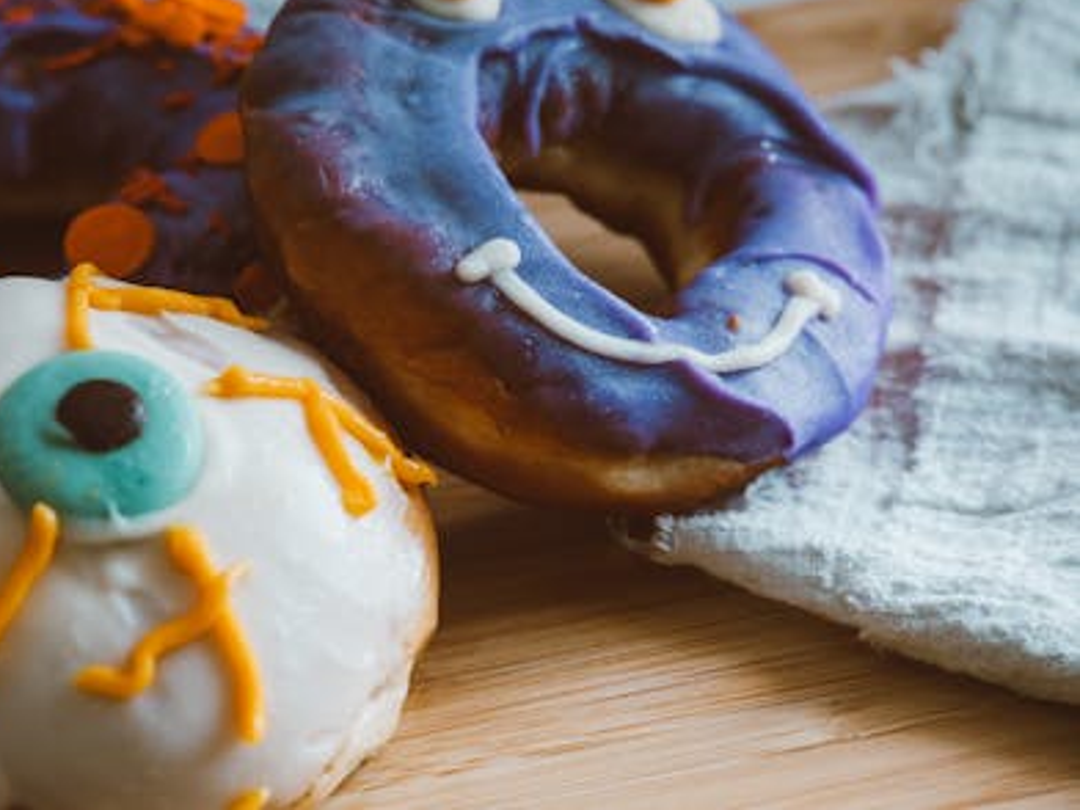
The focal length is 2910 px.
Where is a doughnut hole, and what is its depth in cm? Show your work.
Location: (621, 221)
Edges: (500, 152), (706, 265)
Apparent span = √((706 - 500)² + (265 - 152)²) = 235 px
True span ≈ 3.6 cm
Distance = focal length · true span / apparent span = 2910 · 3.6 / 235 = 44.6 cm
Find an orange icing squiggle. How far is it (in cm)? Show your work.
Location: (329, 431)
Edges: (230, 367), (431, 483)
Apparent span = √((431 - 230)² + (483 - 367)²) = 232 px
True span ≈ 2.9 cm
Distance = focal length · true span / apparent span = 2910 · 2.9 / 232 = 36.4 cm
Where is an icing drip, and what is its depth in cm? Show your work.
Location: (651, 351)
Edges: (458, 276), (833, 315)
Apparent span = √((833 - 458)² + (315 - 276)²) = 377 px
True span ≈ 5.0 cm
Distance = focal length · true span / apparent span = 2910 · 5.0 / 377 = 38.6 cm
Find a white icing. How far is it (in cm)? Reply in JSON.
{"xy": [128, 588], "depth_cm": 34.5}
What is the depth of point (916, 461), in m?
0.41
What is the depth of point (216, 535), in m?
0.35
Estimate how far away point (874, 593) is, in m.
0.39
